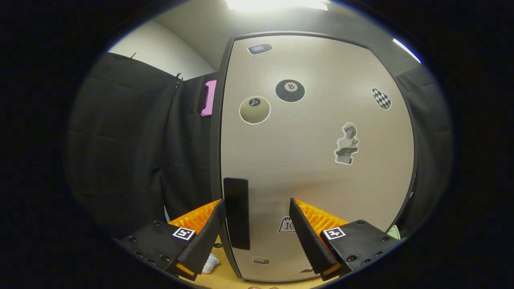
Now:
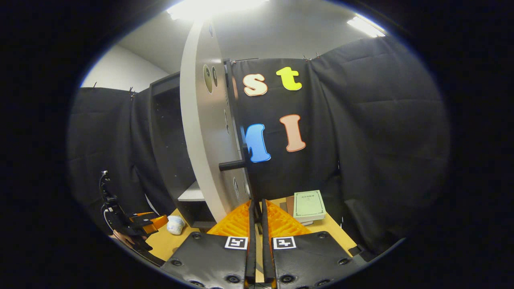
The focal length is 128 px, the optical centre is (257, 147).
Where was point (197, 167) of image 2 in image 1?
moved
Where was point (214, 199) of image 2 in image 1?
moved
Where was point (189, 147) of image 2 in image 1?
moved
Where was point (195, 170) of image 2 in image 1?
moved
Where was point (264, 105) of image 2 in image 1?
hidden
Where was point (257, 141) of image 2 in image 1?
hidden
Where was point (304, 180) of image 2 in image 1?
hidden
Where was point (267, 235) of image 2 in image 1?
on the gripper
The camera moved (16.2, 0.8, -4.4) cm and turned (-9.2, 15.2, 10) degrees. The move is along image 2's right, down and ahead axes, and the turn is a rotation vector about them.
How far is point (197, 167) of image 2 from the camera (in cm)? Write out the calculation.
Same point in image 1: it moved, so can't triangulate
Depth by eye ~ 8.8 cm
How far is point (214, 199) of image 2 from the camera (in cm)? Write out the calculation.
Same point in image 1: it moved, so can't triangulate
Depth by eye ~ 9.3 cm
